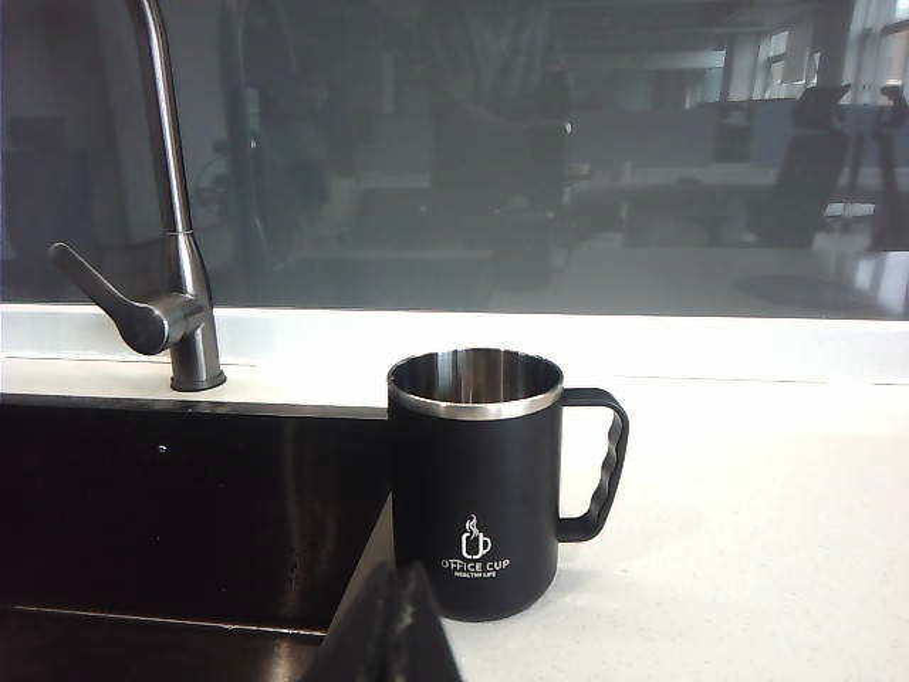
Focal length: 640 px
[INFO] gripper opening for the black mug seen at (475, 412): 11.0 cm
[INFO] which farther the dark lever knob seen at (152, 326) or the black mug seen at (475, 412): The dark lever knob
